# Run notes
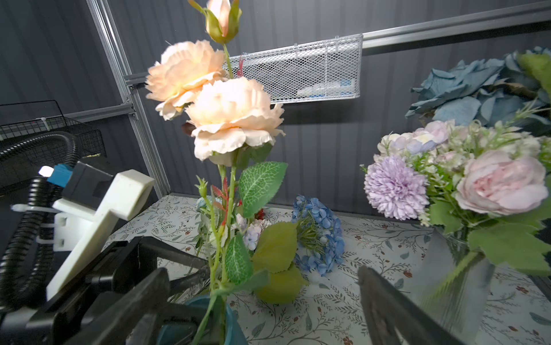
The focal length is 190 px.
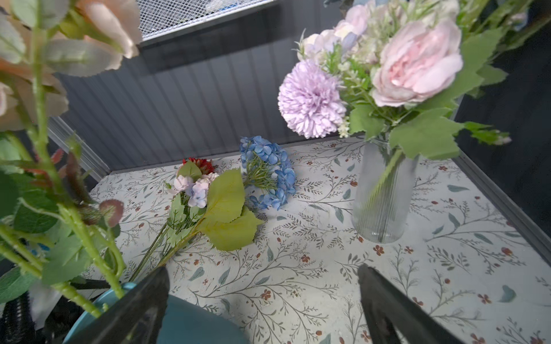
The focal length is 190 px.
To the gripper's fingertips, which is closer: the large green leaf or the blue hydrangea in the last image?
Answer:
the large green leaf
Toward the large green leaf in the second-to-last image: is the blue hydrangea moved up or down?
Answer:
up
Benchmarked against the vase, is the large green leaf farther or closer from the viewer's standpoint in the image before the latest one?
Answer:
closer
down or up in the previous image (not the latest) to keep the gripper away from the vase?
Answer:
up
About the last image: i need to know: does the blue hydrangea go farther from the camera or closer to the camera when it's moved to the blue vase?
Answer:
closer
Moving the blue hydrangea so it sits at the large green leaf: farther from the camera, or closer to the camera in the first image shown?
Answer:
closer
